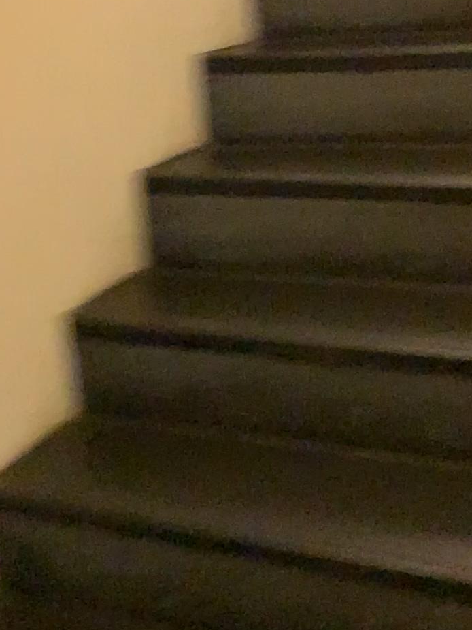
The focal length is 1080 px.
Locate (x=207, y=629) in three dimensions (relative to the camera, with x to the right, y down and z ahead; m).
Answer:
(-0.04, 0.42, 1.45)

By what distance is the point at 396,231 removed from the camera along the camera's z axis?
174 centimetres

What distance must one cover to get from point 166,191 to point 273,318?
0.36m

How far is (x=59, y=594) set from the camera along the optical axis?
1541 mm

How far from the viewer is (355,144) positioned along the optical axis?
78.0 inches

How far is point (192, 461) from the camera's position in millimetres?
1585

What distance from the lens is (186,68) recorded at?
6.51ft

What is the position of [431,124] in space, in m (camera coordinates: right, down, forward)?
(0.35, -0.34, 1.93)

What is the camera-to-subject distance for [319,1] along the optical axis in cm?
220

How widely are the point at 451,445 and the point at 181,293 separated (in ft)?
1.84

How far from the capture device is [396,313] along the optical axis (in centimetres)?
164

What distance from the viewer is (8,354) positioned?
5.08 feet

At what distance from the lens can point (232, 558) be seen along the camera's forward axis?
142 centimetres

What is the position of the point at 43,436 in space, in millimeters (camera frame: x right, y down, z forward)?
(-293, 184, 1651)
